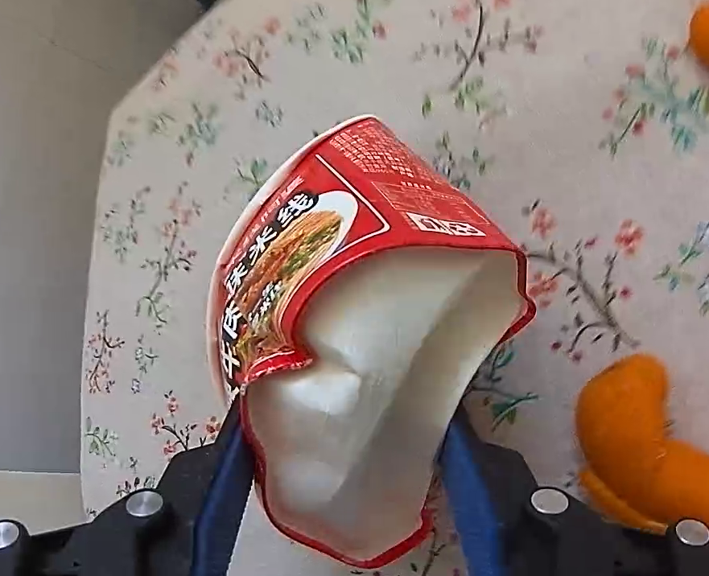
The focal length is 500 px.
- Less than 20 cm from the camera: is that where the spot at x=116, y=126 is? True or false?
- false
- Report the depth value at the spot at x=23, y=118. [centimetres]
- 44.2 cm
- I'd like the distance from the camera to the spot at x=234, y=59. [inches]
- 10.7 in
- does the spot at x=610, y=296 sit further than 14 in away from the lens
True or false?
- false
